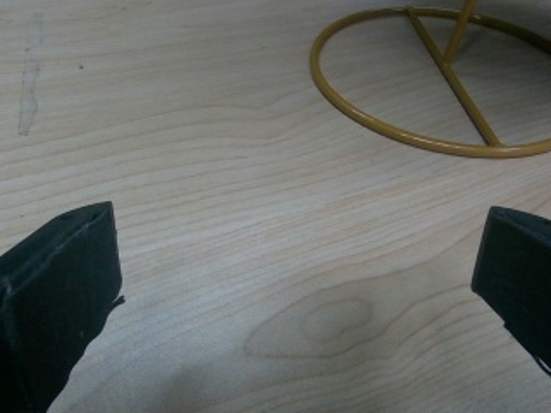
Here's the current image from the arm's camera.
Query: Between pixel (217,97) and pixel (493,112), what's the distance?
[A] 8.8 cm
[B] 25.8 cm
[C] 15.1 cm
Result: [C] 15.1 cm
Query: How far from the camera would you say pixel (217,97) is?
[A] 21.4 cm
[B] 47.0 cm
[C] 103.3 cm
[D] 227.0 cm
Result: [A] 21.4 cm
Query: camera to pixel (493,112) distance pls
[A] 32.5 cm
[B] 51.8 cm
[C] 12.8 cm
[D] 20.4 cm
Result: [D] 20.4 cm
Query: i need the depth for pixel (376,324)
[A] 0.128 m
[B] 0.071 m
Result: [A] 0.128 m
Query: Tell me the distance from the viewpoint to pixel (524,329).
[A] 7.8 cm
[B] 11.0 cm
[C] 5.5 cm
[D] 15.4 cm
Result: [A] 7.8 cm
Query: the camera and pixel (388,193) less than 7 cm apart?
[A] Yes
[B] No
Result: [B] No
